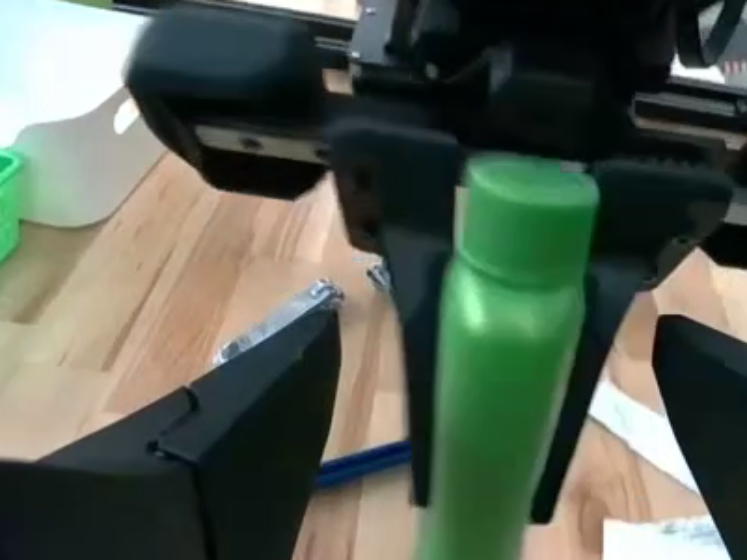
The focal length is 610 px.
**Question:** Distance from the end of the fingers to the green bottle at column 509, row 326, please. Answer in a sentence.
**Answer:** It measures 1.2cm.

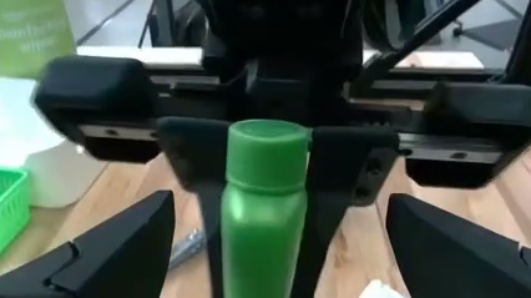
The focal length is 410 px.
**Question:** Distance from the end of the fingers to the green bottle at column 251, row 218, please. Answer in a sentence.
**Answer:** It measures 2.0cm.

